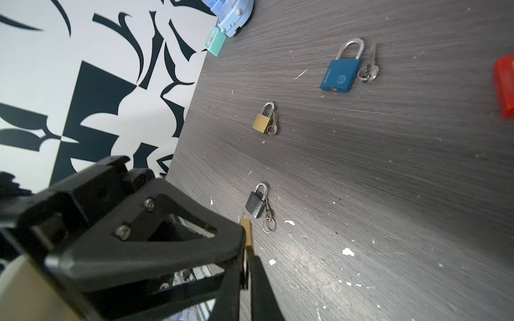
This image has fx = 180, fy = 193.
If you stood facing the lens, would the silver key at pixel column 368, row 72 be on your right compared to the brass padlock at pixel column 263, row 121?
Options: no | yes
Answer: no
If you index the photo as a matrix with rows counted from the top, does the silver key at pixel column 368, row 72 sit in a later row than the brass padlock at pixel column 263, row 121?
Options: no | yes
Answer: no
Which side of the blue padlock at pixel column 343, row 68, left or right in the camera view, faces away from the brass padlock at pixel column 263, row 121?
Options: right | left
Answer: right
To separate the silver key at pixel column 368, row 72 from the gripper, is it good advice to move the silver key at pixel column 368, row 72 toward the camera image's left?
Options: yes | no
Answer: no
